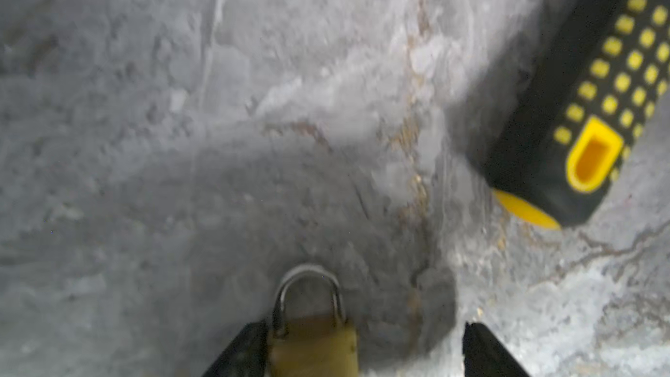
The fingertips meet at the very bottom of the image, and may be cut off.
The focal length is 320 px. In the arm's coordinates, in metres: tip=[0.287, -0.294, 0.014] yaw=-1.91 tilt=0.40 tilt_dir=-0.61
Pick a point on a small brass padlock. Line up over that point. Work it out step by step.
Small brass padlock: pixel (313, 343)
Spot straight below the gripper: (363, 333)
Offset right in the image ≈ -0.015 m
Offset up in the image ≈ 0.006 m (as if seen from straight overhead; perspective puts the point's pixel below the landing spot)
Image right, in the arm's axes = (cos(yaw), sin(yaw)) = (cos(-1.91), sin(-1.91)) = (-0.333, -0.943)
Image up, in the arm's axes = (-sin(yaw), cos(yaw)) = (0.943, -0.333)
Move = offset right × image right + offset up × image up = -0.015 × (-0.333, -0.943) + 0.006 × (0.943, -0.333) = (0.011, 0.012) m
New position = tip + move = (0.287, -0.294) + (0.011, 0.012) = (0.298, -0.282) m
Length of the move = √(0.011² + 0.012²) = 0.016 m
Lined up before moving (within 0.02 m)? 0.016 < 0.02, so yes
